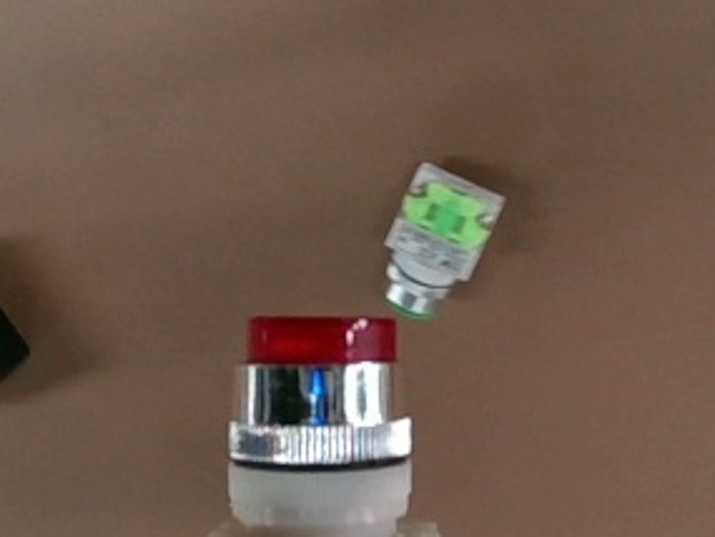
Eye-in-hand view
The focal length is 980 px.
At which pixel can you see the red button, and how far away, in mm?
(319, 450), 149 millimeters

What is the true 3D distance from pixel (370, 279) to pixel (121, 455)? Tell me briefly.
Approximately 187 millimeters.

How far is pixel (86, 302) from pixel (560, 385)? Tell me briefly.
About 240 millimeters apart.

